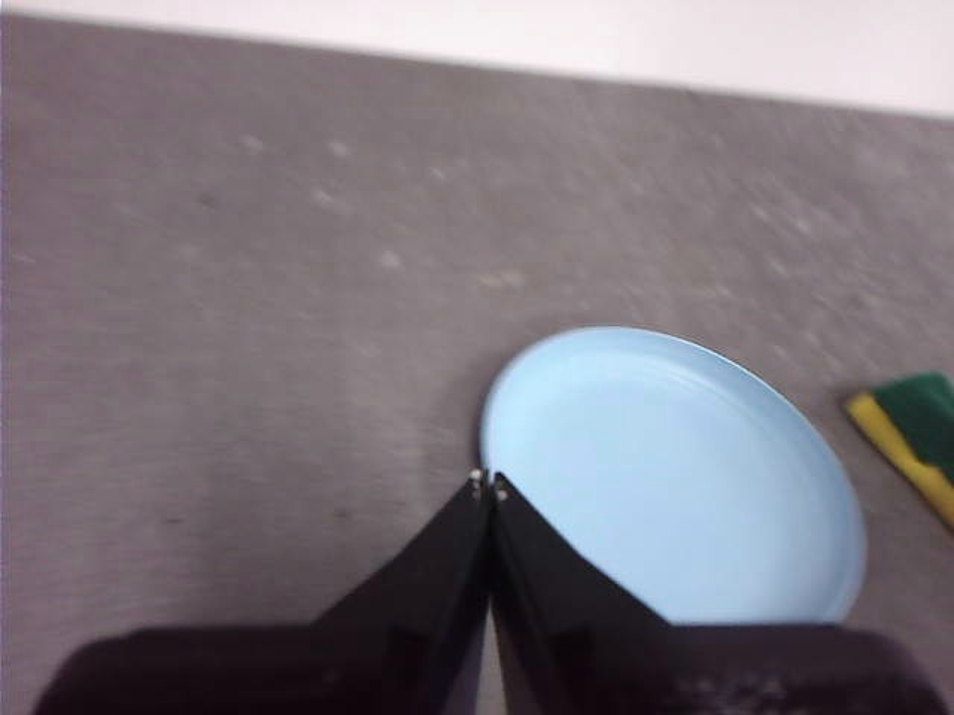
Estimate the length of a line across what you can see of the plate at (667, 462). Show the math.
Actual span: about 20.4 cm
Edges: (525, 350), (848, 608)
Apparent span = sqrt((848 - 525)^2 + (608 - 350)^2) = 413 px
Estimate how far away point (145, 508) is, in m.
0.302
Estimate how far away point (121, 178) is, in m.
0.458
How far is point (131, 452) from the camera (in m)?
0.319
